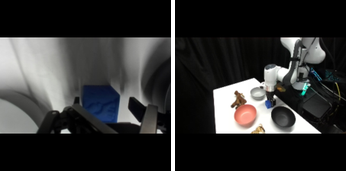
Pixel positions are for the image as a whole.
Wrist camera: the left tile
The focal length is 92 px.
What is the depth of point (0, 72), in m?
0.172
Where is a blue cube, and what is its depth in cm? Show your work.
Pixel: (101, 102)
Opposite edges: (82, 104), (118, 104)
Size in the image = 118 − 82 = 36 px
Real size ≈ 5.5 cm
Depth = focal length × real size / size in the image = 92 × 5.5 / 36 = 14.1 cm
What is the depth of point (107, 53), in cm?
16.6
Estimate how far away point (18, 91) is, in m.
0.183
